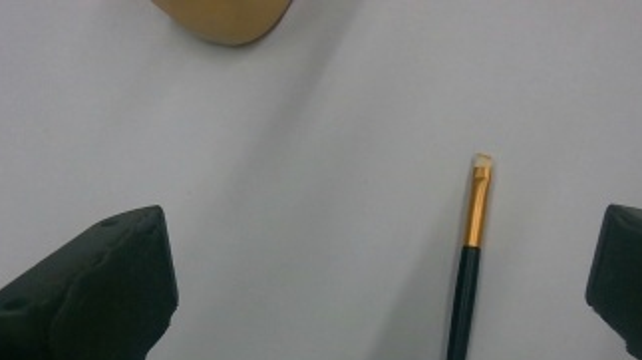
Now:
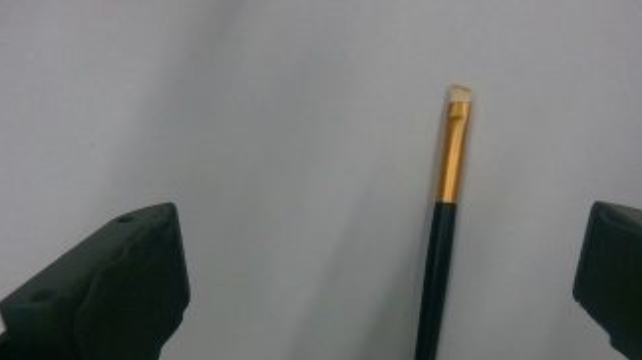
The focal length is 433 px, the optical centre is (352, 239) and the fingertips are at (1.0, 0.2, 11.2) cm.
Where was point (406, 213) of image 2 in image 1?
[437, 255]
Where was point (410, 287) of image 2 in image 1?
[439, 318]
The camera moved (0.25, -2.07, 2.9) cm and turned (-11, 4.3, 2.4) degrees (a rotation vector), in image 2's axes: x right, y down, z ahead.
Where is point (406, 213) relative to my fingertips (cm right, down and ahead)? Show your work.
Match in image 1: (437, 255)
Lens distortion: small
With the camera's turn undone = (437, 255) rotated by (11, -4.3, -2.4) degrees = (403, 169)
Parallax in y = 169 − 213 = -44 px
Pixels from centre = 169 − 239 = -70 px
Depth = (focal length × move down − pixels from centre × move ahead) / parallax = (433 × (-2.07) − (-70) × 2.9) / (-44) = (-896.31 − (-203)) / (-44) = -693.31 / (-44) = 15.8 cm
Right of the camera = (x − centre x) × depth / focal length = (406 − 352) × 15.8 / 433 = 2.0 cm
Down from the camera = (y − centre y) × depth / focal length = (213 − 239) × 15.8 / 433 = -0.9 cm
Offset = (right, down, depth) − fingertips = (2.0, -0.9, 15.8) − (1.0, 0.2, 11.2) = (1.0, -1.1, 4.6) cm
Would the fingertips close on that exact spot? no
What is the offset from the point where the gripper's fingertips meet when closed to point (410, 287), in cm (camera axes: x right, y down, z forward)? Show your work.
Match in image 1: (439, 318)
Lens distortion: small
With the camera's turn undone = (439, 318) rotated by (11, -4.3, -2.4) degrees = (406, 231)
Parallax in y = 231 − 287 = -56 px
Pixels from centre = 231 − 239 = -8 px
Depth = (focal length × move down − pixels from centre × move ahead) / parallax = (433 × (-2.07) − (-8) × 2.9) / (-56) = (-896.31 − (-23.2)) / (-56) = -873.11 / (-56) = 15.6 cm
Right of the camera = (x − centre x) × depth / focal length = (410 − 352) × 15.6 / 433 = 2.1 cm
Down from the camera = (y − centre y) × depth / focal length = (287 − 239) × 15.6 / 433 = 1.7 cm
Offset = (right, down, depth) − fingertips = (2.1, 1.7, 15.6) − (1.0, 0.2, 11.2) = (1.1, 1.5, 4.4) cm
Would the fingertips close on that exact spot? no
